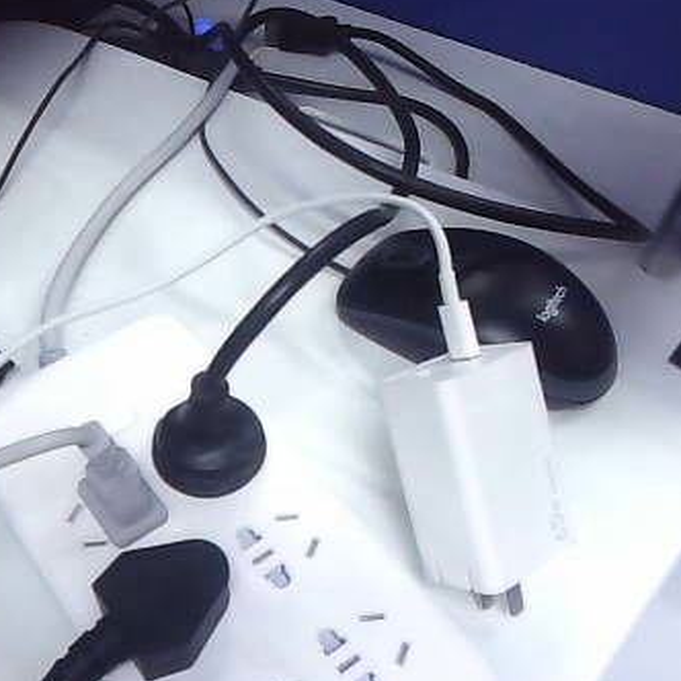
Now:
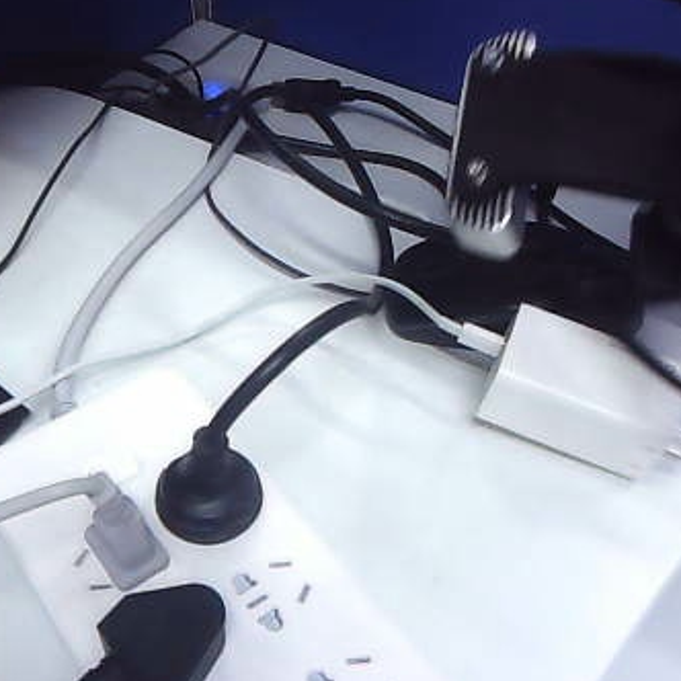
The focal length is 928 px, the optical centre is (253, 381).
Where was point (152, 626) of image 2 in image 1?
[152, 585]
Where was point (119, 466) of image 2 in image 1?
[113, 416]
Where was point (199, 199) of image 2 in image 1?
[193, 139]
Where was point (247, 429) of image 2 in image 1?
[246, 374]
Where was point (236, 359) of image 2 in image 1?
[234, 305]
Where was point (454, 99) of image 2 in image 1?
[453, 34]
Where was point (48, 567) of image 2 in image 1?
[39, 523]
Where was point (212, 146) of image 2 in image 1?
[206, 83]
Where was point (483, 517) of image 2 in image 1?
[498, 467]
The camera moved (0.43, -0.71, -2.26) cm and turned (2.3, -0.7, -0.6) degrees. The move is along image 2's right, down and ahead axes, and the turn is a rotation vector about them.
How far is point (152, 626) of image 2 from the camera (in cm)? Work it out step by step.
In image 1: (152, 585)
Lens distortion: small
Without the rotation = (152, 585) rotated by (-2.3, 0.7, 0.6) degrees = (160, 623)
Shift in x = 160 - 152 = 8 px, too small to triangulate
Estimated depth ≈ 28.4 cm
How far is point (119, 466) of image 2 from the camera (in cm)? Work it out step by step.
In image 1: (113, 416)
Lens distortion: small
Without the rotation = (113, 416) rotated by (-2.3, 0.7, 0.6) degrees = (124, 452)
Shift in y = 452 - 466 = -14 px
Pixels from centre = 452 - 381 = 71 px
Depth = (focal length * move down - pixels from centre * move ahead) / shift = (928 * (-0.71) - 71 * (-2.26)) / (-14) = (-658.88 - (-160.46)) / (-14) = -498.42 / (-14) = 35.6 cm
